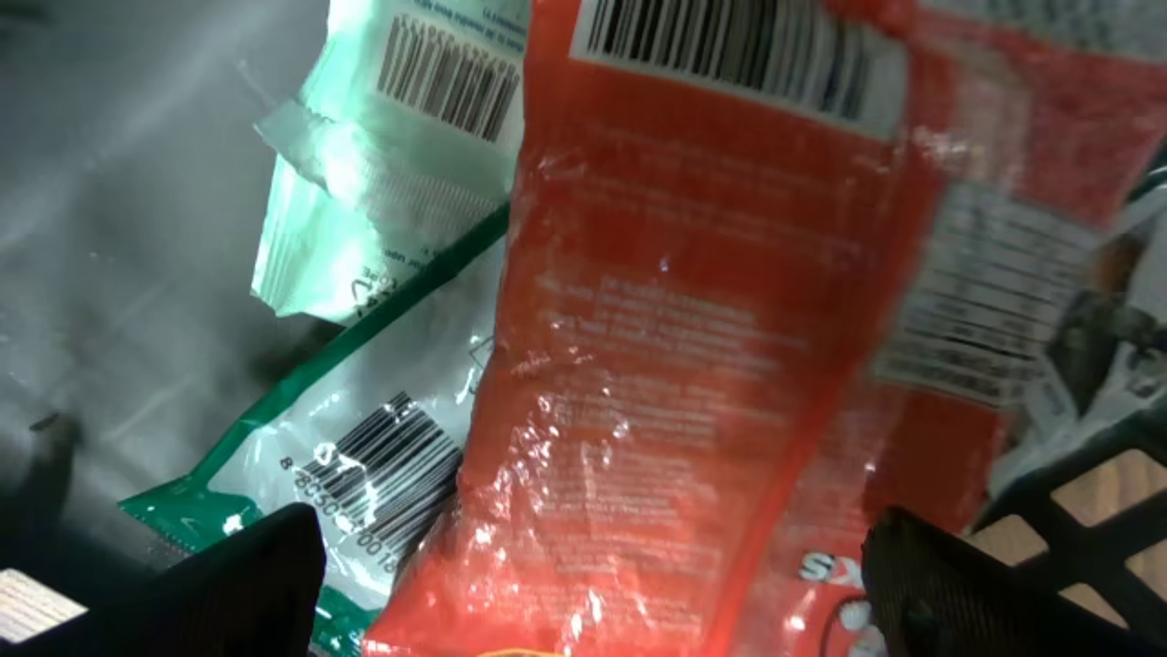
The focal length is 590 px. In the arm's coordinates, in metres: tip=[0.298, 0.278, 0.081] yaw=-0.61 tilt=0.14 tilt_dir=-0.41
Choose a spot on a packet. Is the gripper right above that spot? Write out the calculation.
Packet: pixel (394, 135)
Where the gripper would land: (580, 523)
Offset right in the image ≈ -0.029 m
Offset up in the image ≈ 0.058 m
Image right, in the arm's axes = (cos(yaw), sin(yaw)) = (cos(-0.61), sin(-0.61)) = (0.820, -0.573)
Image up, in the arm's axes = (-sin(yaw), cos(yaw)) = (0.573, 0.820)
Move = offset right × image right + offset up × image up = -0.029 × (0.820, -0.573) + 0.058 × (0.573, 0.820) = (0.009, 0.064) m
Goal = tip + move = (0.298, 0.278) + (0.009, 0.064) = (0.307, 0.342) m
Distance to move = √(0.009² + 0.064²) = 0.065 m
Lined up (within 0.02 m)? 0.065 ≥ 0.02, so no
